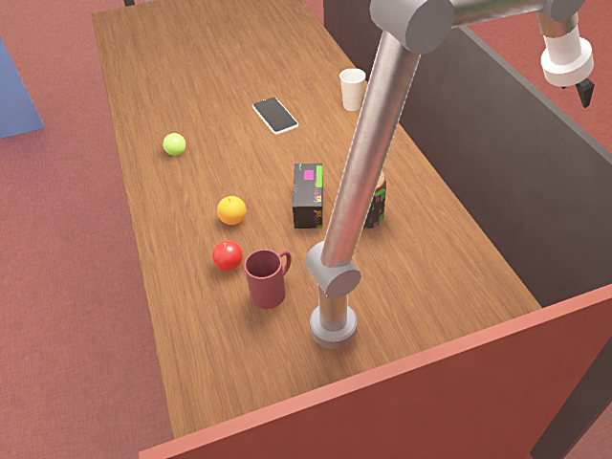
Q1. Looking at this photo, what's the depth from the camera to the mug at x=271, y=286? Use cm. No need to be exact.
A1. about 106 cm

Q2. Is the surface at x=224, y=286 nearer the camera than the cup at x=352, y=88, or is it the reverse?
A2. the surface at x=224, y=286

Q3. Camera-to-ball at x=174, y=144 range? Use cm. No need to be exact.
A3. about 140 cm

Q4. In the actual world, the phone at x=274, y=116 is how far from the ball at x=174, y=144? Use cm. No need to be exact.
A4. about 29 cm

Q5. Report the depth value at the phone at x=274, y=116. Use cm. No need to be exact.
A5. about 152 cm

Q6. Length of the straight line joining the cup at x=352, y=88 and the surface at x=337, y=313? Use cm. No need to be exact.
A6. about 72 cm

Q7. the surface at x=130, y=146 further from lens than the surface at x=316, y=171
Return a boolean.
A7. true

